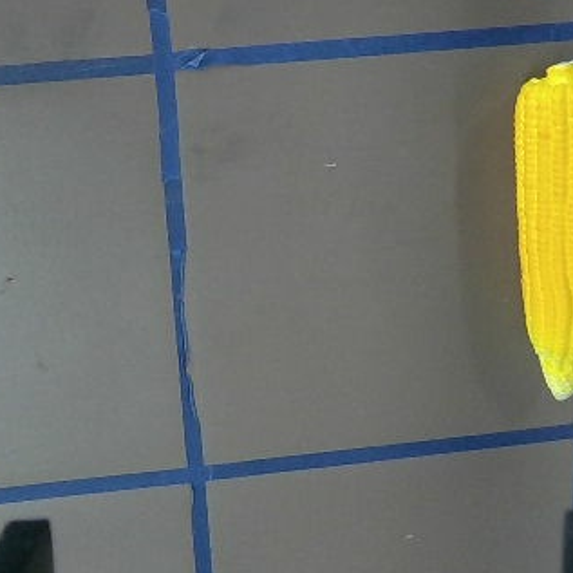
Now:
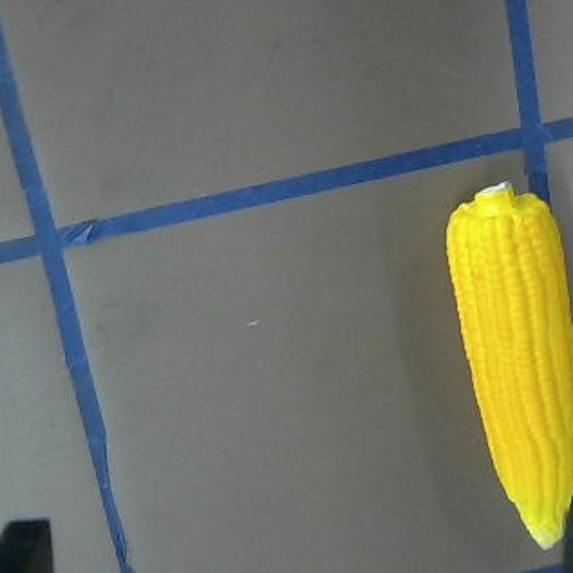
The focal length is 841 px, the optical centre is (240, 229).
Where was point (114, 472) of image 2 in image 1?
[188, 285]
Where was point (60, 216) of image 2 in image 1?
[177, 40]
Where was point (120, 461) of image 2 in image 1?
[194, 276]
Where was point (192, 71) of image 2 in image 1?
out of view
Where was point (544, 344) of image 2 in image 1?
out of view
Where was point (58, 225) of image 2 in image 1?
[175, 48]
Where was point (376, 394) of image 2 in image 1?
[429, 246]
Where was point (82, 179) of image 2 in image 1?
[202, 9]
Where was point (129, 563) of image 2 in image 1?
[188, 372]
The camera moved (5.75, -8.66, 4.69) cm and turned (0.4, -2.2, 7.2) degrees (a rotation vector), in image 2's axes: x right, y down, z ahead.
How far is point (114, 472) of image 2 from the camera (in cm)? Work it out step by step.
Same point in image 1: (188, 285)
Lens distortion: small
Corrected for the turn = (188, 285) rotated by (-0.4, 2.2, -7.2) degrees = (228, 295)
Disparity in y = 295 − 472 = -177 px
Pixels from centre = 295 − 229 = 66 px
Depth = (focal length × move down − pixels from centre × move ahead) / disparity = (841 × (-8.66) − 66 × 4.69) / (-177) = (-7283.06 − 309.54) / (-177) = -7592.6 / (-177) = 42.9 cm
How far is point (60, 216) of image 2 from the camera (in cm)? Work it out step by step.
Same point in image 1: (177, 40)
Lens distortion: small
Corrected for the turn = (177, 40) rotated by (-0.4, 2.2, -7.2) degrees = (187, 54)
Disparity in y = 54 − 216 = -162 px
Pixels from centre = 54 − 229 = -175 px
Depth = (focal length × move down − pixels from centre × move ahead) / disparity = (841 × (-8.66) − (-175) × 4.69) / (-162) = (-7283.06 − (-820.75)) / (-162) = -6462.31 / (-162) = 39.9 cm
